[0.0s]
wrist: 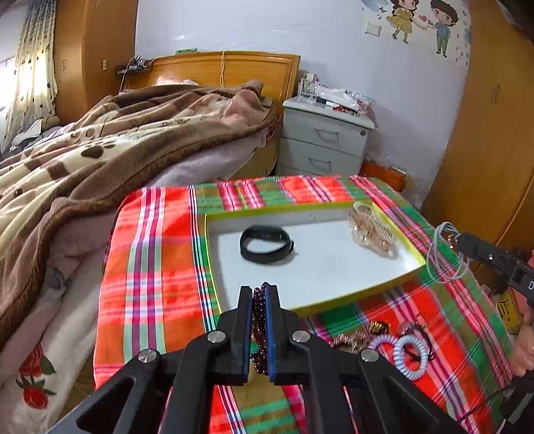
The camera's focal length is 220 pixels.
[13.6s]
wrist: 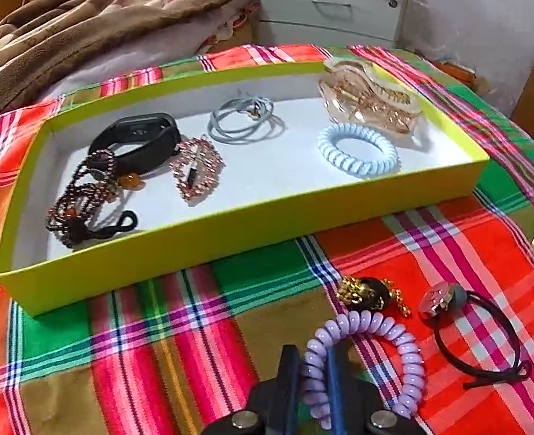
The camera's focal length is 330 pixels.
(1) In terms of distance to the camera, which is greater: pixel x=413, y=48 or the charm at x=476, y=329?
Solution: Pixel x=413, y=48
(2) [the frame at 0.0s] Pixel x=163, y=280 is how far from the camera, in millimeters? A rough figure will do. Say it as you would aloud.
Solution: Two hundred twenty-four millimetres
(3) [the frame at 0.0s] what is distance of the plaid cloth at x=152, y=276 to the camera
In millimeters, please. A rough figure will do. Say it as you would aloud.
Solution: Two hundred twenty-five millimetres
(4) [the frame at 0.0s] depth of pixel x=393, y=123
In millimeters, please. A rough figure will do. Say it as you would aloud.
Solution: One thousand one hundred forty-eight millimetres
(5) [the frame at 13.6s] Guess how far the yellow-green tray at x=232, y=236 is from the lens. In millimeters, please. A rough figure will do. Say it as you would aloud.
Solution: One hundred forty-five millimetres
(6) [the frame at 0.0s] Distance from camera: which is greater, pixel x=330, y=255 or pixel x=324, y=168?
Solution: Pixel x=324, y=168
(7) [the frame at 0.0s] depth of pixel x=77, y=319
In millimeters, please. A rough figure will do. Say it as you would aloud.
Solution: Two hundred forty-nine millimetres
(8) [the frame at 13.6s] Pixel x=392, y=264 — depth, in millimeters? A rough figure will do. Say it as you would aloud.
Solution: One hundred fifty-four millimetres
